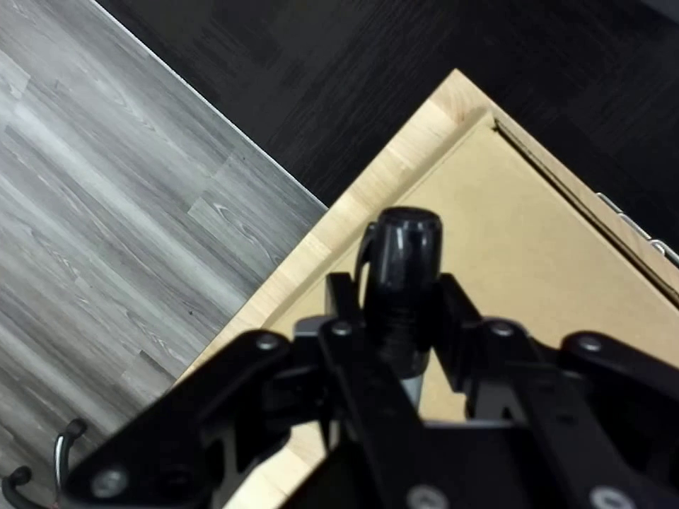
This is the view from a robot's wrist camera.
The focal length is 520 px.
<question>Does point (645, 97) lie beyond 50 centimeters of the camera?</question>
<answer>Yes.</answer>
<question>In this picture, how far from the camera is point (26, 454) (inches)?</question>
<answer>Approximately 70.5 inches.</answer>
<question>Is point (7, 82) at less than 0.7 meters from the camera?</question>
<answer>No.</answer>
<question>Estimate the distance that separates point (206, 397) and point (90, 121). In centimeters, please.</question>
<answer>Approximately 144.0 centimeters.</answer>
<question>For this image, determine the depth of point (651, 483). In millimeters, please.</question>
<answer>Approximately 78 millimeters.</answer>
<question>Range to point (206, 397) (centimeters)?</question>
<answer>Approximately 9.8 centimeters.</answer>
